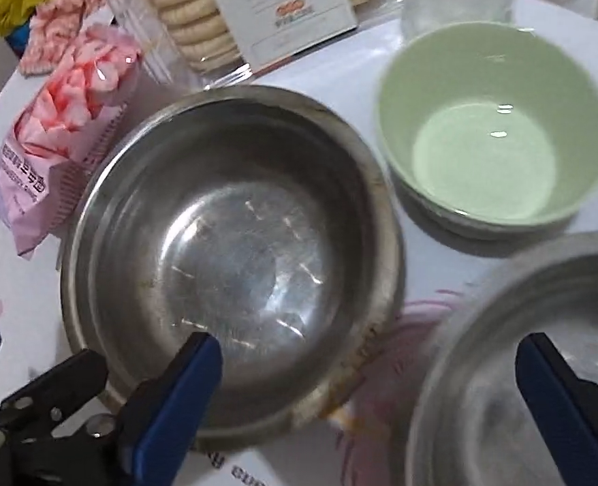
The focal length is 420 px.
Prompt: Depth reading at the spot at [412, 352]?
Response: 8.0 in.

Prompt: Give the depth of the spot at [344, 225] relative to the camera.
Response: 8.2 in.

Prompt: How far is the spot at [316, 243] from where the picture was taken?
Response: 9.1 in.

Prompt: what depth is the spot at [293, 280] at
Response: 9.0 in.

